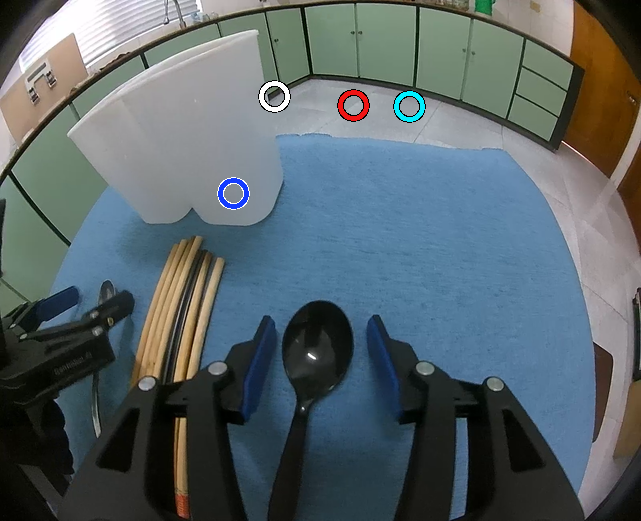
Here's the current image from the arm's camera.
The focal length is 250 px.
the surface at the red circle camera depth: 135 centimetres.
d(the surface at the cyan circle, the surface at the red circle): 37 centimetres.
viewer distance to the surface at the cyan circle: 131 centimetres.
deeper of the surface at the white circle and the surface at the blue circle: The surface at the white circle.
